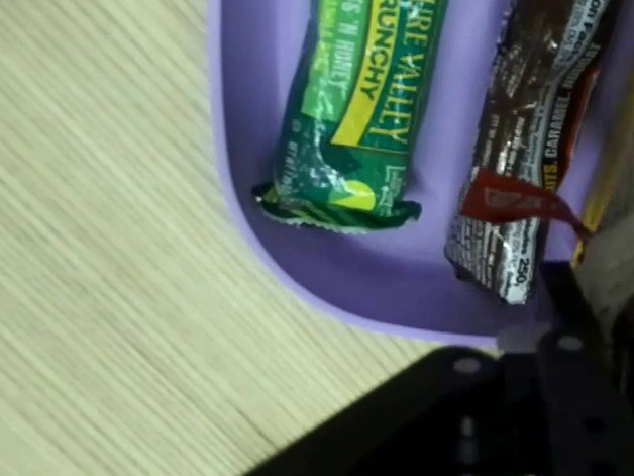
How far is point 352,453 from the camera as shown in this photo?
9.9 cm

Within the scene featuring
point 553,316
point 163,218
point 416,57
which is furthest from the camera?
point 163,218

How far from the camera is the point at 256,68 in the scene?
234 mm

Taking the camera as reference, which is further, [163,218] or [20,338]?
[20,338]

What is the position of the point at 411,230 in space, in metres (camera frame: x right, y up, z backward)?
(0.033, 0.003, -0.258)

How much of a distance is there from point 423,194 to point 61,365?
150mm

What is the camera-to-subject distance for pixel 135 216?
0.27 m

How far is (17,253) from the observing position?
10.97 inches

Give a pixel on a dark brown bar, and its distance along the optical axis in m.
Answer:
(545, 58), 0.205 m

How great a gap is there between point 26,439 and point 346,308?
0.481ft

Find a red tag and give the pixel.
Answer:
(516,200)

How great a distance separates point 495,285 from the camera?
0.23 meters

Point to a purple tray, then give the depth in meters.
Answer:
[401, 270], 0.261 meters

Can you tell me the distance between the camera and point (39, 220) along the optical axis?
0.27 meters

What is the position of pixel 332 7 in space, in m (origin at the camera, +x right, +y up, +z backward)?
(0.005, 0.064, -0.207)

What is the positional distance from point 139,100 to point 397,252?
0.10 metres

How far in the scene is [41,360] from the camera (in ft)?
0.96

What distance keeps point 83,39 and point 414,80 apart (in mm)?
107

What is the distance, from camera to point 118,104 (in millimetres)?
256

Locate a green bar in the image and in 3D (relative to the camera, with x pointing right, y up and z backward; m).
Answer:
[368,58], at (0.015, 0.052, -0.211)

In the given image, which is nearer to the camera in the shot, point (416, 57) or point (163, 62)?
point (416, 57)
